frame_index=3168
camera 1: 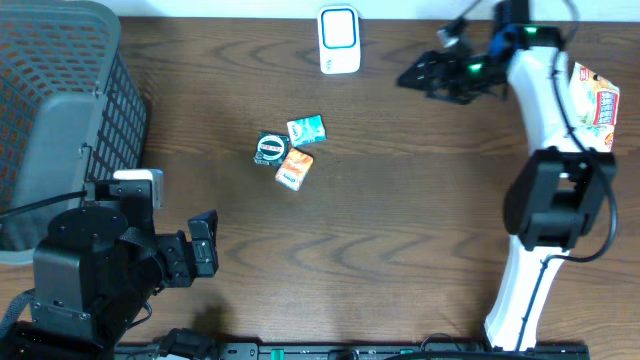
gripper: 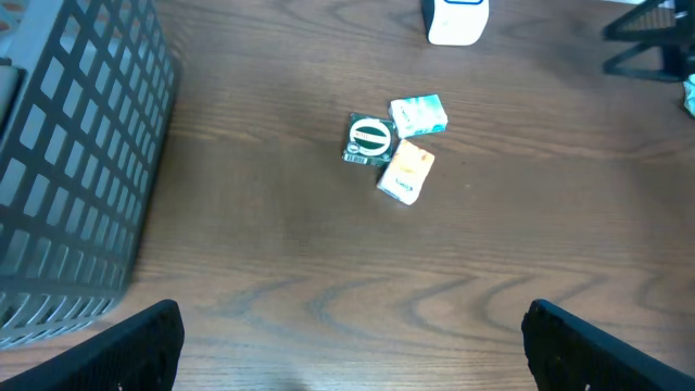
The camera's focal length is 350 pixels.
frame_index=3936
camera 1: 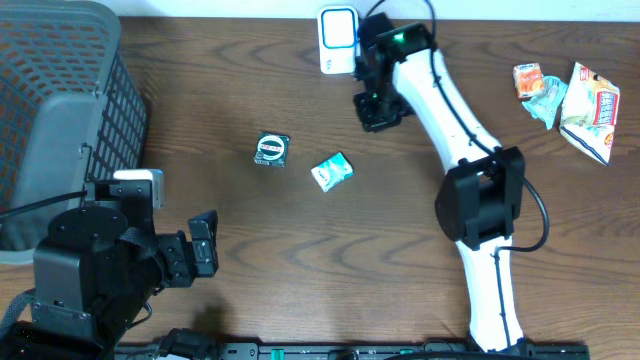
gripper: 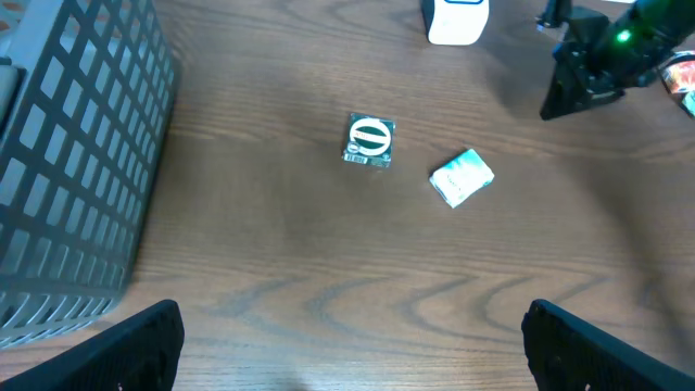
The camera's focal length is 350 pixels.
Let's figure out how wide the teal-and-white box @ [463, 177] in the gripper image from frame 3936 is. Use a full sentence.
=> The real width of the teal-and-white box @ [463, 177] in the gripper image from frame 3936 is roughly 7.4 centimetres.
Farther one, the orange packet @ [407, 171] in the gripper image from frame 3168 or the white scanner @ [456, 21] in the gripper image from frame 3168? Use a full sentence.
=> Of the orange packet @ [407, 171] in the gripper image from frame 3168 and the white scanner @ [456, 21] in the gripper image from frame 3168, the one sitting further away is the white scanner.
